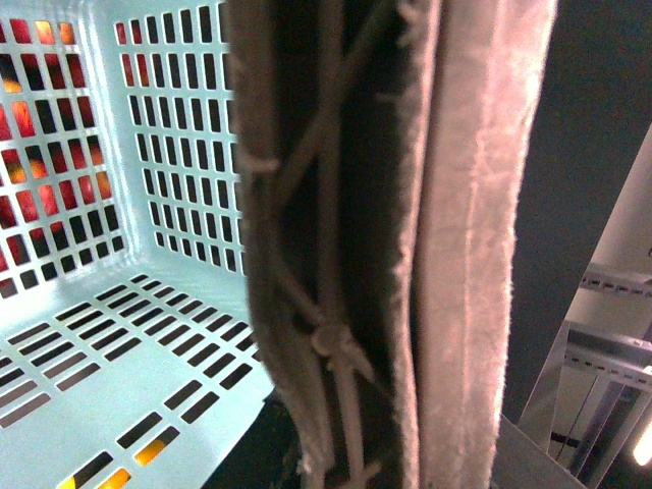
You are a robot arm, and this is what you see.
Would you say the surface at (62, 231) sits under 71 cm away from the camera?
yes
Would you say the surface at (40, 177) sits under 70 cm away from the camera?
yes
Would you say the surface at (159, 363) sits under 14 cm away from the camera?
no
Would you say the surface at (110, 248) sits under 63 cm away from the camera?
yes
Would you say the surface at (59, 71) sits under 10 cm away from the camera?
no
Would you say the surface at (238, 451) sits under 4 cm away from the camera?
no
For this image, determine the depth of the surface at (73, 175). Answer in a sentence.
The camera is 29.1 cm from the surface at (73, 175).
